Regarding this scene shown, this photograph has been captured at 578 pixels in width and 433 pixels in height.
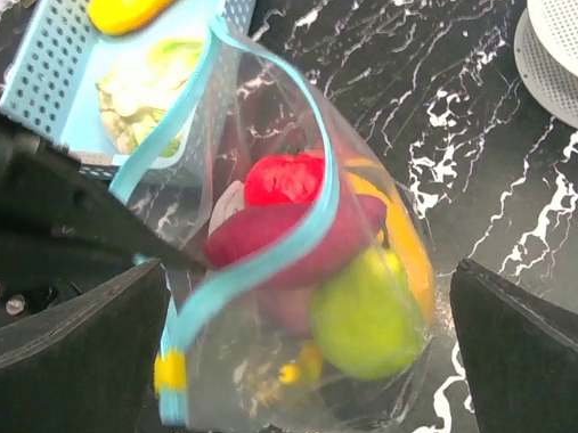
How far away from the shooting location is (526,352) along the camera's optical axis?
3.69 inches

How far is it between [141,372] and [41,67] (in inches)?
19.31

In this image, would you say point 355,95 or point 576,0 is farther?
point 355,95

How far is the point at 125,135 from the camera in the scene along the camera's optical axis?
0.48 metres

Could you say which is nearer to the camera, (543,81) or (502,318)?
(502,318)

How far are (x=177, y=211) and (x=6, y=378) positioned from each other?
23.5cm

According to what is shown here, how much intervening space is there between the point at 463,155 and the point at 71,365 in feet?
1.37

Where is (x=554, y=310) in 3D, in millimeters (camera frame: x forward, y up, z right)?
(102, -20, 56)

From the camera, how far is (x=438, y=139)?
459mm

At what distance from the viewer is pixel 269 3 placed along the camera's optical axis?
1.844 feet

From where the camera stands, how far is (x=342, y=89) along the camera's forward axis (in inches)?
19.72

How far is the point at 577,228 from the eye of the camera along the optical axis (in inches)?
15.85

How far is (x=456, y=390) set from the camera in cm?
38.7

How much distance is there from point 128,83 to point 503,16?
1.233ft

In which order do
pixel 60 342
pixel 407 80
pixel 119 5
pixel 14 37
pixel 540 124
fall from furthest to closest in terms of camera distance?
1. pixel 14 37
2. pixel 119 5
3. pixel 407 80
4. pixel 540 124
5. pixel 60 342

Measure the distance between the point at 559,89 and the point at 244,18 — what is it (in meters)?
0.33

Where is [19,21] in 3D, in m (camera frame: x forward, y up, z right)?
(0.653, 0.256, -0.350)

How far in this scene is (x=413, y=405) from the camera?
391mm

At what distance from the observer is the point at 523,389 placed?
9.5 cm

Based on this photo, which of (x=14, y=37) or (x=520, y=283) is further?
(x=14, y=37)

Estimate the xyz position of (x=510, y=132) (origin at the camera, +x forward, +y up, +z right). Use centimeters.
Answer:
(44.4, 7.8, 20.5)

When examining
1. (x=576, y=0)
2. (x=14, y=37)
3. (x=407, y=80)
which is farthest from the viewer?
(x=14, y=37)

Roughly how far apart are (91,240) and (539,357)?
0.17 metres
